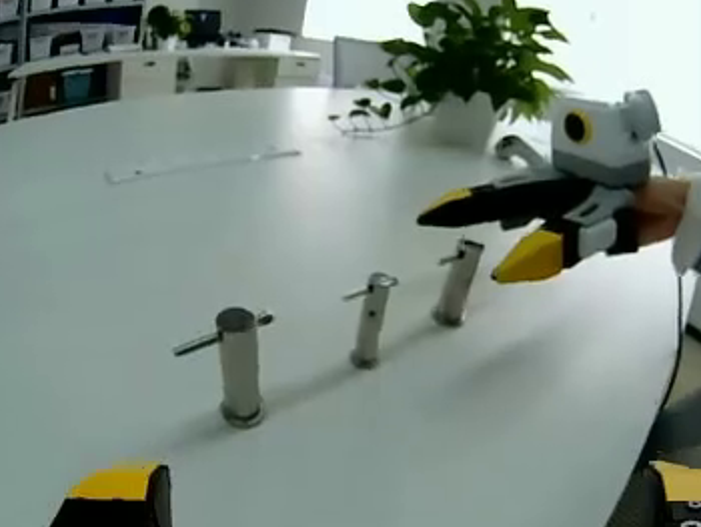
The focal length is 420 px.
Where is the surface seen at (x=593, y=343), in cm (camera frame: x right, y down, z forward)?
(20.8, 6.8, 31.7)

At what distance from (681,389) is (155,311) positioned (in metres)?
1.974

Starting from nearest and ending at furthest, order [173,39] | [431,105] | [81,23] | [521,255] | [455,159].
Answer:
[521,255] → [455,159] → [431,105] → [173,39] → [81,23]

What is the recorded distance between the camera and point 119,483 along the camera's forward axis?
8.5 centimetres

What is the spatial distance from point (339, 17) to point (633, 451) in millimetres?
4171

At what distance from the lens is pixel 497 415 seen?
240 millimetres

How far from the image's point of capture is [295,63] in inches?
119.35

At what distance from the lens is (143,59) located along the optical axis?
2.332 meters

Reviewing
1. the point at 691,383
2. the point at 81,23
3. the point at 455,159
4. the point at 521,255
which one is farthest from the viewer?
the point at 81,23

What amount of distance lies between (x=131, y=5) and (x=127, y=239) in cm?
510.4

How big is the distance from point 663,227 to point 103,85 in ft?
16.854

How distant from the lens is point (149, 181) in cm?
47.6

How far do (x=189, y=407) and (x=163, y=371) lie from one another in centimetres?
3.4

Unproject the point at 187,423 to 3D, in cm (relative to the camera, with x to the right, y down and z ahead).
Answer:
(-9.0, 8.4, 20.6)

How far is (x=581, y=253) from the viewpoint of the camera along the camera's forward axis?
25.6cm

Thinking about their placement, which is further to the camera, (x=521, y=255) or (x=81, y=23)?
(x=81, y=23)

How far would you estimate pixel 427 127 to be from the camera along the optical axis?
0.998 metres

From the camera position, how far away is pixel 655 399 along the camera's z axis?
26.0 cm

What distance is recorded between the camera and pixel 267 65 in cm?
311.7

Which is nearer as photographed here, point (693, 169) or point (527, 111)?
point (527, 111)

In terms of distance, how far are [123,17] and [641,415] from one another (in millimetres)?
5500

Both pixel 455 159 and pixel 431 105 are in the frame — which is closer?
pixel 455 159

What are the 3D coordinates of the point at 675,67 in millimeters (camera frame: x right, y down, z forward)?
(1707, -1109, 1612)
